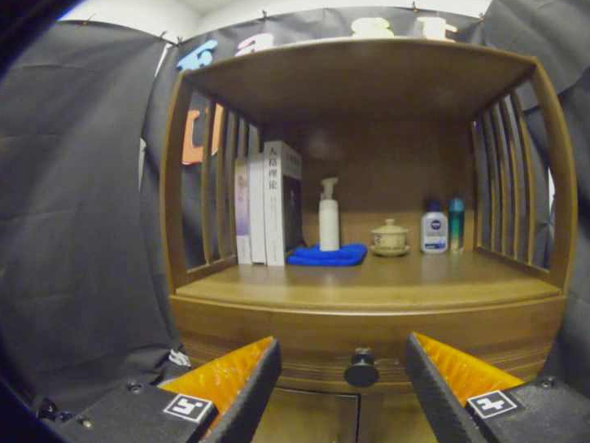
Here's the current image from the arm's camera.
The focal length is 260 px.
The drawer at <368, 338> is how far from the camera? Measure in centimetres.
Approximately 25.3 cm.

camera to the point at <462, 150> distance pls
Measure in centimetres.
51.6 cm from the camera.

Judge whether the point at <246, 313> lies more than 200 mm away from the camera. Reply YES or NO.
YES

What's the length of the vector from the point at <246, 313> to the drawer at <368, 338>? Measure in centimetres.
It comes to 14.4 cm.

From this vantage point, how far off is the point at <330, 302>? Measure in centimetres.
28.7 cm from the camera.

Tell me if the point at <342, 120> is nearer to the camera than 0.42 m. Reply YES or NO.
NO

